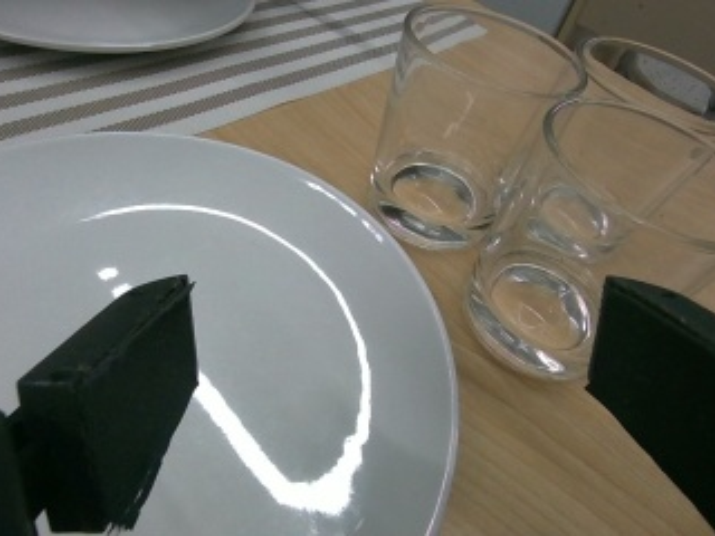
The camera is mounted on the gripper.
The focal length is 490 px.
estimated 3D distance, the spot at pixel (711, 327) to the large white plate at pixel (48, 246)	20 cm
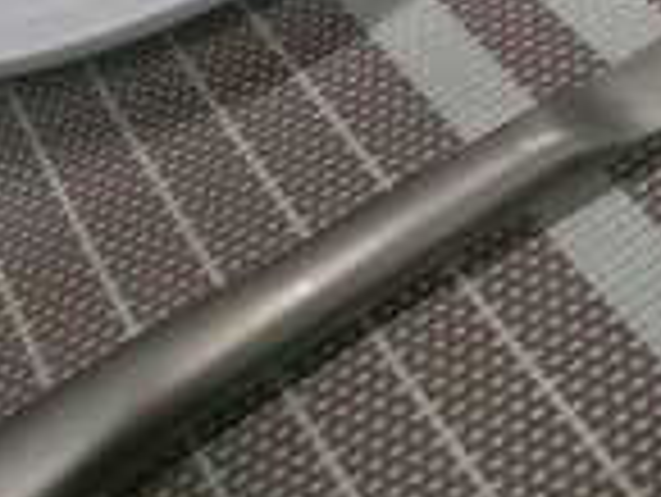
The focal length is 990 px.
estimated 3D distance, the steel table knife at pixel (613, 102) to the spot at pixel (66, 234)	8 cm
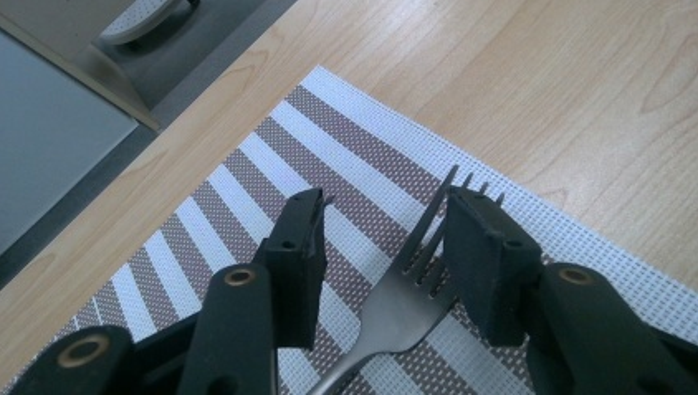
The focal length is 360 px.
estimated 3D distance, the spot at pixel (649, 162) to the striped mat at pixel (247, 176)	16 cm
